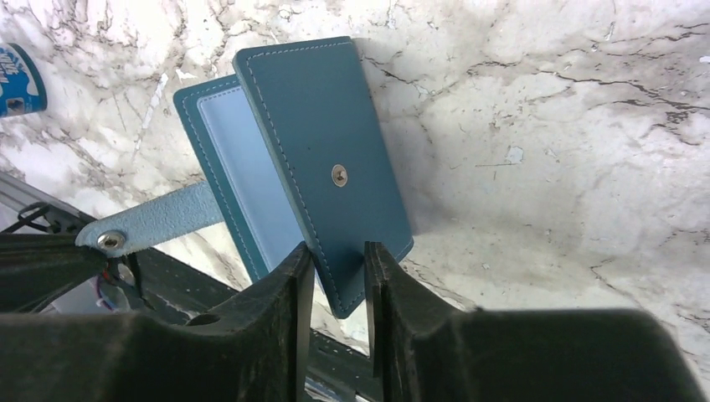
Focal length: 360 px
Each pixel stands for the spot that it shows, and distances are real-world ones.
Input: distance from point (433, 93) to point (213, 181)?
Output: 10.6 cm
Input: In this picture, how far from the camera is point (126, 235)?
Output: 15.9 cm
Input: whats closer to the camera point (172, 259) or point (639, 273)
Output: point (639, 273)
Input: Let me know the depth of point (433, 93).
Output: 15.9 cm
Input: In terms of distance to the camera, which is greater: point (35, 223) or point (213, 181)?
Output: point (35, 223)
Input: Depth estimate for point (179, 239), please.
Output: 32.9 cm
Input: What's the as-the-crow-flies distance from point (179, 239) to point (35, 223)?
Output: 31.1 cm
